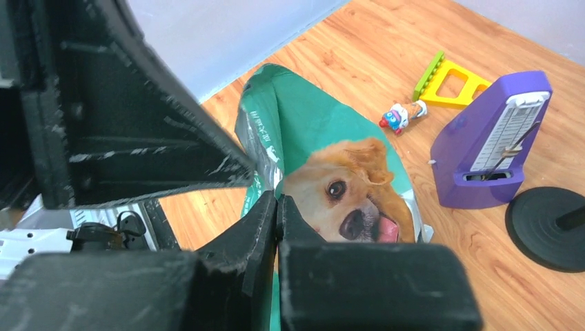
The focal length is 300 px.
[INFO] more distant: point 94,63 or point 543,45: Point 543,45.
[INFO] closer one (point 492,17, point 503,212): Point 503,212.
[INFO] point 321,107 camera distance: 17 cm.
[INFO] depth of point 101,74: 10 cm.
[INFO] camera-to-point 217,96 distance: 64 cm.
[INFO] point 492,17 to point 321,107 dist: 58 cm.
